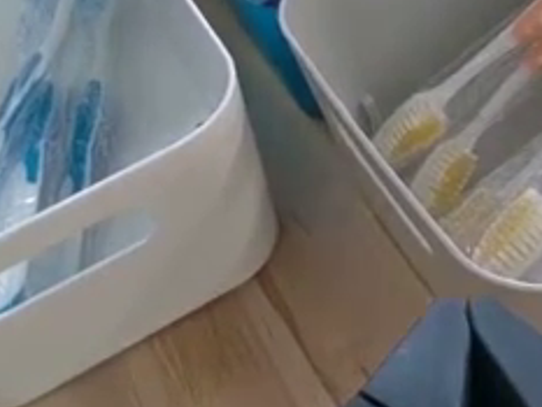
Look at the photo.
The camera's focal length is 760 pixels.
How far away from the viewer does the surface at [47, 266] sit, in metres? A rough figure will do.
0.26 metres
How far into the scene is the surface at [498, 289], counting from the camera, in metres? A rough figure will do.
0.16 metres
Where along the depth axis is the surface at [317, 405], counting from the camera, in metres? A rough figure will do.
0.24 metres
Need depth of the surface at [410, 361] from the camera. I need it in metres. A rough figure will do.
0.08 metres
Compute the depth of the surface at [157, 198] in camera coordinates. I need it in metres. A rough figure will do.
0.22 metres
